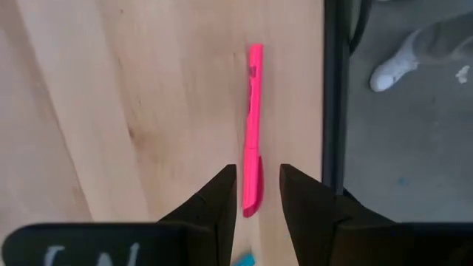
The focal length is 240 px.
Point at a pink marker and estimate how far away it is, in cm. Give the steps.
Position in the image: (252, 157)
Edge pixels: (252, 214), (255, 44)
Span in pixels = √((255 - 252)² + (214 - 44)²) = 170 px
Physical span ≈ 13.7 cm
Depth = focal length · physical span / span in pixels = 240 · 13.7 / 170 = 19.3 cm
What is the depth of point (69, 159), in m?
0.179
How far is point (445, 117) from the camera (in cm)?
112.6
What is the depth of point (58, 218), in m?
0.192
